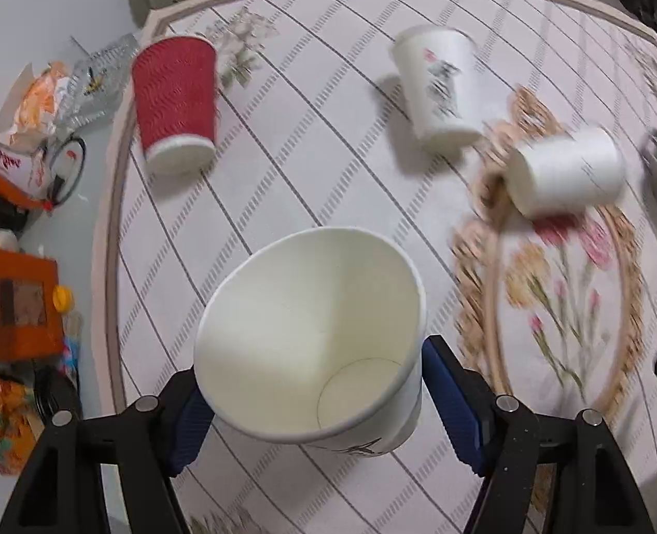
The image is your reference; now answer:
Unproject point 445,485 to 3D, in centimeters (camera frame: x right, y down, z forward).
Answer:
(9.7, 18.3, 20.6)

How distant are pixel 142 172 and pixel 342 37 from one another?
0.805 ft

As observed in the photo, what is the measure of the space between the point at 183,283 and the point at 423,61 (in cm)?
26.0

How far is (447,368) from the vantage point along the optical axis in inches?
3.47

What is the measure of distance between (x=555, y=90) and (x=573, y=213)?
0.448 ft

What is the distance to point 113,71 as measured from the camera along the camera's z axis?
295mm

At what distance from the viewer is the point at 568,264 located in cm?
21.4

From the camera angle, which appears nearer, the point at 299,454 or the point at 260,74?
the point at 299,454

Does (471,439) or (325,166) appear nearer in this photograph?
(471,439)

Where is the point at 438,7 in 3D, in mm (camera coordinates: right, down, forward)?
(127, -293, 256)

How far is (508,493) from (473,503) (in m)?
0.244

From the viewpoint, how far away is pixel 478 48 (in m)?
0.244

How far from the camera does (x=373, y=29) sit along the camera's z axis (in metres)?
0.260

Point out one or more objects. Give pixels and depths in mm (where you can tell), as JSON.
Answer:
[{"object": "red ribbed cup", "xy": [176, 105], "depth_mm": 208}, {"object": "orange box", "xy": [17, 302]}, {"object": "white paper cup", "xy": [310, 343]}, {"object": "white printed cup", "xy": [440, 89], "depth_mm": 186}]

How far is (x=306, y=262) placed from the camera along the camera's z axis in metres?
0.124

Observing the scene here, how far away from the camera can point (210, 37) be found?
0.286 metres

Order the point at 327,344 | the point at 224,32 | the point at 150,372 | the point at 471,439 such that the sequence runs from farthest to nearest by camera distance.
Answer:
the point at 224,32 → the point at 150,372 → the point at 327,344 → the point at 471,439

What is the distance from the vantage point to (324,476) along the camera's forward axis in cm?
22.0
